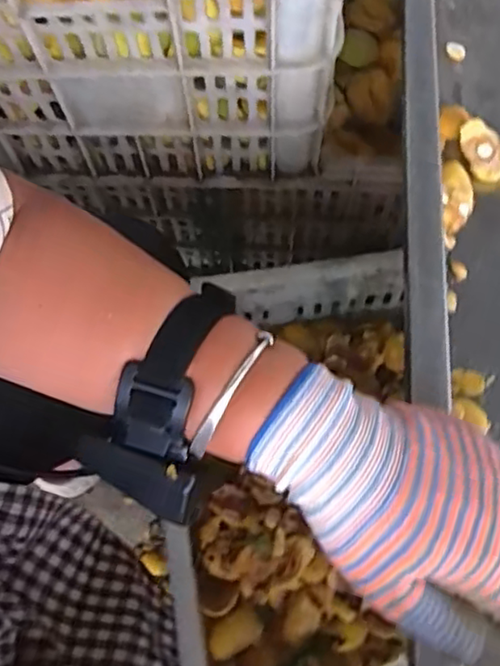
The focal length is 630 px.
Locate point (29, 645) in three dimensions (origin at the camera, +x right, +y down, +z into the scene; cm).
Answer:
(-15.0, 21.0, 46.0)

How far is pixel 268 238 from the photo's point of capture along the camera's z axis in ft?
2.626

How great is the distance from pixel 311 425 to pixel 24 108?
15.38 inches

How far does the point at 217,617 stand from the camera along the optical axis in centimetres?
49.1

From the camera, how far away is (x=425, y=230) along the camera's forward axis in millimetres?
394

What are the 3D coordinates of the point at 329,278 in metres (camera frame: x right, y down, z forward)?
(0.077, -0.055, 0.586)

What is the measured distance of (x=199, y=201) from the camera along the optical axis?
0.725 meters

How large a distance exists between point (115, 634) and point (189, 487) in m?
0.249

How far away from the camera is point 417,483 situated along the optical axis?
284 millimetres

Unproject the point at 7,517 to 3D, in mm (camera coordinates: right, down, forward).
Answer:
(-160, 118, 439)

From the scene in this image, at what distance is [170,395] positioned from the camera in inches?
11.93

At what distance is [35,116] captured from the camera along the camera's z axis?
53.1 centimetres

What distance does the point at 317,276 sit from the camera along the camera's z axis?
58.0 cm

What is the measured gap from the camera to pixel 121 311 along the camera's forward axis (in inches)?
13.39
